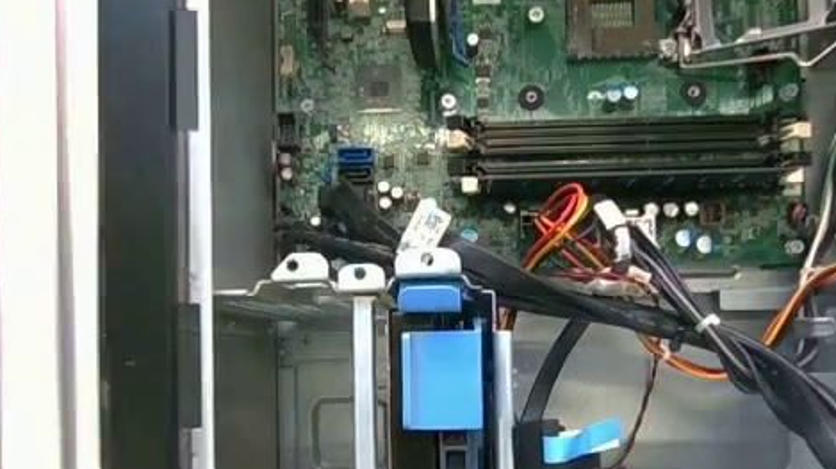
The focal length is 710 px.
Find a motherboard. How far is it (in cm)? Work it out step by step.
Pixel: (476, 47)
Opposite edges: (278, 82), (801, 82)
Span in the image = 801 - 278 = 523 px
Physical span ≈ 24.4 cm
Depth = focal length * physical span / span in the image = 710 * 24.4 / 523 = 33.1 cm
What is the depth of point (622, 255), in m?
0.269
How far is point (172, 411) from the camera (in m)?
0.176
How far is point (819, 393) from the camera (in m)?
0.247
